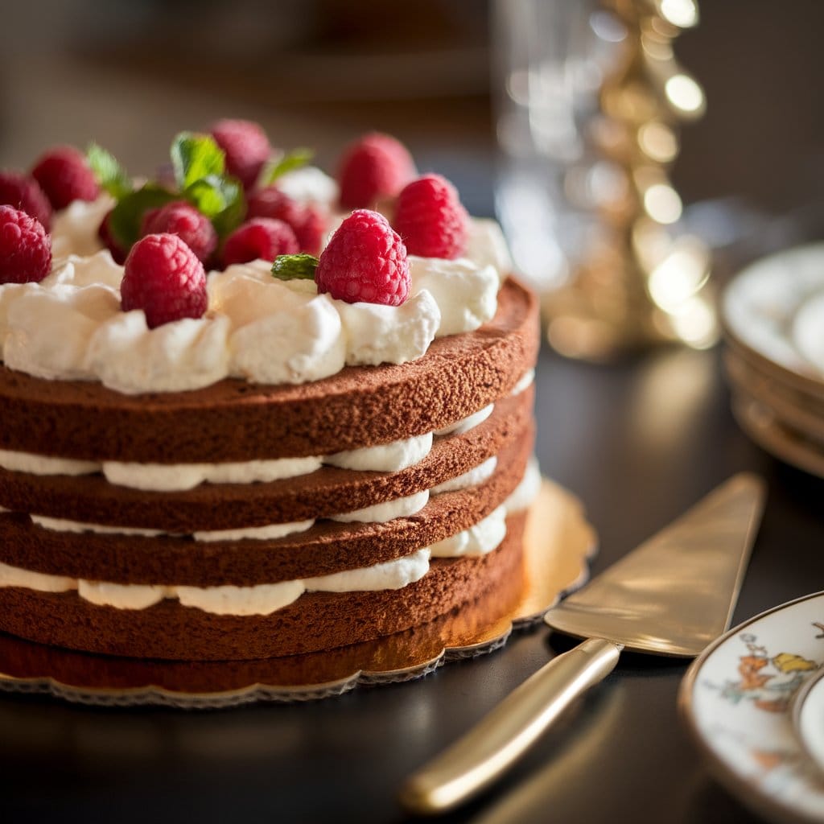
Relative to the camera, the gold cake server sits at a depth of 50 cm.
Relative to the camera, point (296, 620) sits at a depth of 48 cm.
Relative to the camera, the green mint leaf seen at (136, 212) sits at a depth of 54 cm.
Relative to the camera, the mint sprig seen at (187, 186) sits at a depth of 54 cm.
Relative to the camera, the red raspberry seen at (364, 262) sits at a depth of 48 cm.
Relative to the camera, point (574, 525) sits at a depth of 57 cm.
In terms of distance to the camera, between the cake server handle and point (488, 565) the larger belongs to point (488, 565).
